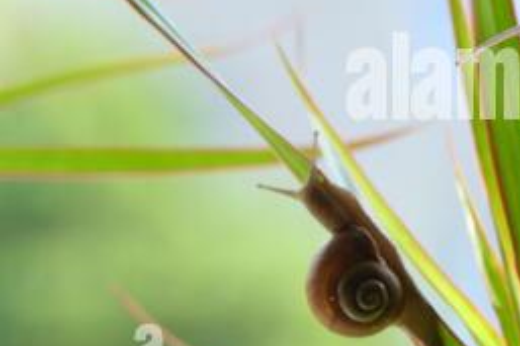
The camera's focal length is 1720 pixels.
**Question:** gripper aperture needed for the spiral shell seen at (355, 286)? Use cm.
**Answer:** 1.4 cm

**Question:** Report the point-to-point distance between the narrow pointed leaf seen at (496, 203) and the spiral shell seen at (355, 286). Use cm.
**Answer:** 2.6 cm

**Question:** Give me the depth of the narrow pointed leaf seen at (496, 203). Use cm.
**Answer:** 23.9 cm

